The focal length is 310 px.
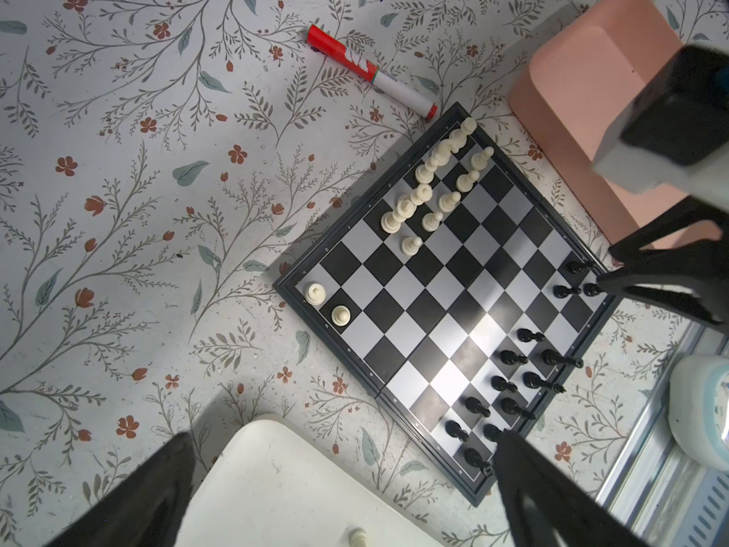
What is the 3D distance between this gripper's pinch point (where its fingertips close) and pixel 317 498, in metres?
0.21

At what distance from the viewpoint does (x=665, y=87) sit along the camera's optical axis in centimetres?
12.9

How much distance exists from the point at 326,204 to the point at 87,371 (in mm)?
240

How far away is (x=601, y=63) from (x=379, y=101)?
0.919 ft

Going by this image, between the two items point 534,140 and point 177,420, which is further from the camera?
point 534,140

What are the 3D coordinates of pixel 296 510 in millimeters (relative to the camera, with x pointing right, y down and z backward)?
(-57, 186, -254)

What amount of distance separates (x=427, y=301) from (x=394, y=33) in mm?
270

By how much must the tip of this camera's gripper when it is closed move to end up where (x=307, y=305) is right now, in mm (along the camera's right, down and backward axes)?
(-41, -26, -164)

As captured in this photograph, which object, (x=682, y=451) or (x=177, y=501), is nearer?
(x=177, y=501)

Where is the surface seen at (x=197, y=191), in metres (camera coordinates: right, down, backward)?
(-0.152, -0.070, -0.269)

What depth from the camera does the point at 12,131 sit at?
0.790ft

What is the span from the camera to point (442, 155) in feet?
0.94

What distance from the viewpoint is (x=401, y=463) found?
28.1cm

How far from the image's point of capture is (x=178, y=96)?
275mm

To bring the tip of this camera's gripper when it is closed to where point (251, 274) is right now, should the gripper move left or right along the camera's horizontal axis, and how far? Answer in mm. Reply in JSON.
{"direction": "left", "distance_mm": 95}

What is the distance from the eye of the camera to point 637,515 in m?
0.33

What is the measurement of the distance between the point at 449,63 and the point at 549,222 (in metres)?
0.19

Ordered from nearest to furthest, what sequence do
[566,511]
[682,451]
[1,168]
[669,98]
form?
[566,511], [669,98], [1,168], [682,451]

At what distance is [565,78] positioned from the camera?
1.209 feet

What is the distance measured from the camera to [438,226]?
0.944 ft

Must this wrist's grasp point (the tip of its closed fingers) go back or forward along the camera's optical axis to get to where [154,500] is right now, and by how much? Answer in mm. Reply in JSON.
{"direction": "back", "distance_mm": 22}

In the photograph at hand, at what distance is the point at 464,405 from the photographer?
0.28 m

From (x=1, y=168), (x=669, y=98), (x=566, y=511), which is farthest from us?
(x=1, y=168)

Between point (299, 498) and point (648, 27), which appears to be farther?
point (648, 27)

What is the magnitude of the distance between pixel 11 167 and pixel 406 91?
0.35m

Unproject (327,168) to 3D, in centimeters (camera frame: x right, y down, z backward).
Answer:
(-3.7, -9.5, -29.8)

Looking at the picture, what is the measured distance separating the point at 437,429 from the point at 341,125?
280mm
